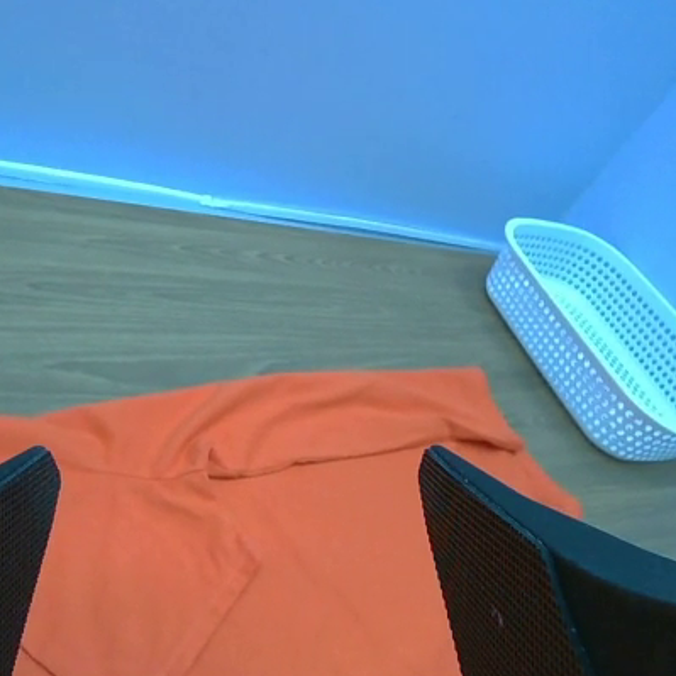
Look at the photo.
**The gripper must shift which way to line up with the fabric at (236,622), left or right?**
left

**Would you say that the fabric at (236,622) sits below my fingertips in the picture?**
yes

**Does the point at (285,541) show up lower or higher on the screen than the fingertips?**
lower

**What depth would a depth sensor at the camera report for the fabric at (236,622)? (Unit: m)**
0.447

